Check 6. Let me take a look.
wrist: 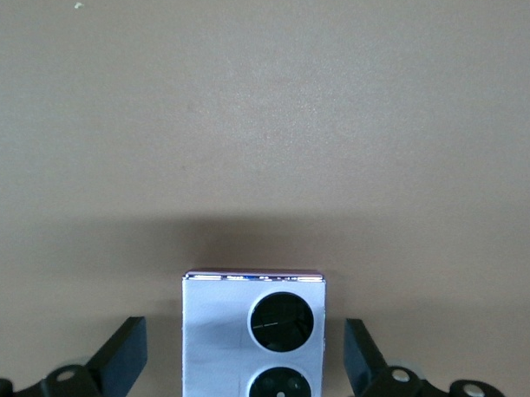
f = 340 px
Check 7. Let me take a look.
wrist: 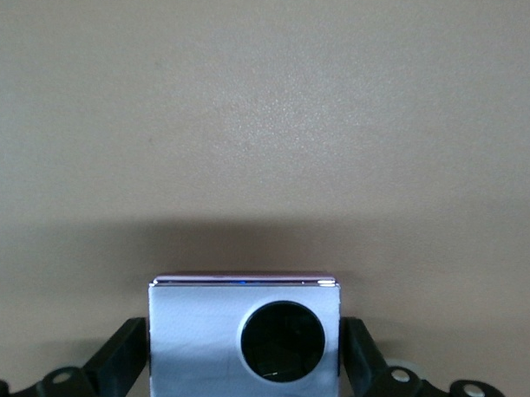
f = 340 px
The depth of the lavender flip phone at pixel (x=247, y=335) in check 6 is 172 mm.
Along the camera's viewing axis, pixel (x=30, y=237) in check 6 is 182 mm out.
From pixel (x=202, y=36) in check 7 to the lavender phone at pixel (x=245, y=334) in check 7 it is 120 mm.
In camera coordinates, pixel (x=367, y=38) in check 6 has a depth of 177 mm.
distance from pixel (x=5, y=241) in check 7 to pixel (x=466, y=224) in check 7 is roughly 194 mm
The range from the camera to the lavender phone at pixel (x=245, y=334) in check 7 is 127 mm.
